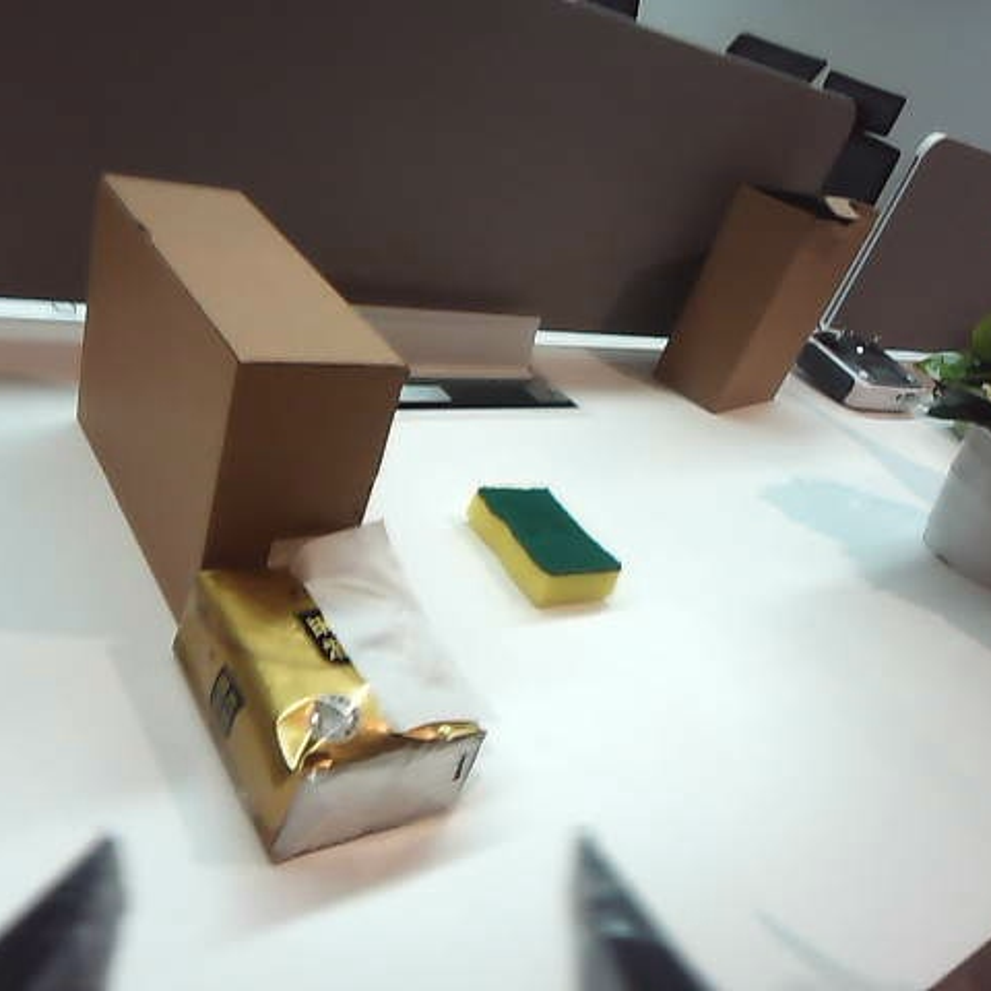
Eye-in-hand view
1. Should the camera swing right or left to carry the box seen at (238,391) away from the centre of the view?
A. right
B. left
A. right
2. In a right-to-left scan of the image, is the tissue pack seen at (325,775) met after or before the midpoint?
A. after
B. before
A. after
